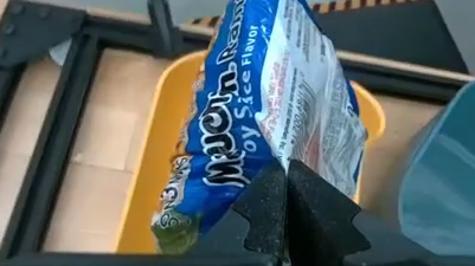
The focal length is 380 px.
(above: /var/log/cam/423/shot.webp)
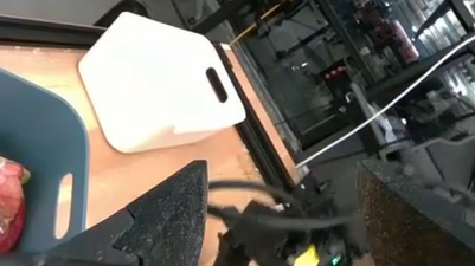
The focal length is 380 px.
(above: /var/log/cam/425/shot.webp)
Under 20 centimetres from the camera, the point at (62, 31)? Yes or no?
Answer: No
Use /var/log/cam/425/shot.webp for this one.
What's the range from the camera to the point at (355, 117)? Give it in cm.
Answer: Approximately 118.0 centimetres
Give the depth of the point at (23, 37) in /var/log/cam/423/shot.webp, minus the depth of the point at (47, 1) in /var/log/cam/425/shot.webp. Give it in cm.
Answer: -139.9 centimetres
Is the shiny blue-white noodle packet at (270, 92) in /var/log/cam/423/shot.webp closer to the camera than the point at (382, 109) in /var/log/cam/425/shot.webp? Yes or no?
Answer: Yes
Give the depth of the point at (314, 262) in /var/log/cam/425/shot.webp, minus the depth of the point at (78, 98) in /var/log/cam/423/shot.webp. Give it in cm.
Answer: 6.1 centimetres
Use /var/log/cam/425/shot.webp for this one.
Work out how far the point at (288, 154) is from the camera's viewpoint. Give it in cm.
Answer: Approximately 80.6 centimetres
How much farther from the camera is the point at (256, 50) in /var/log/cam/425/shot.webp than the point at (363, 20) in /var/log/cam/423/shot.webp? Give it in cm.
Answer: 221.0 centimetres
